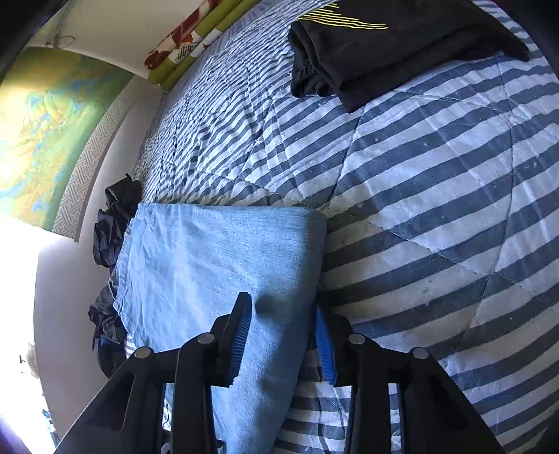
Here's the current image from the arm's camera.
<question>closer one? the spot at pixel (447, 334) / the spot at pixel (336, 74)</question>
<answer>spot at pixel (447, 334)</answer>
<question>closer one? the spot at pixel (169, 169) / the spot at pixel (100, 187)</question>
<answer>spot at pixel (169, 169)</answer>
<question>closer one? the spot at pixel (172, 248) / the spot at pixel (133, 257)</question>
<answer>spot at pixel (172, 248)</answer>
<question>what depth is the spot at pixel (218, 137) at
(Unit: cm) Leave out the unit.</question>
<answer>24.4</answer>
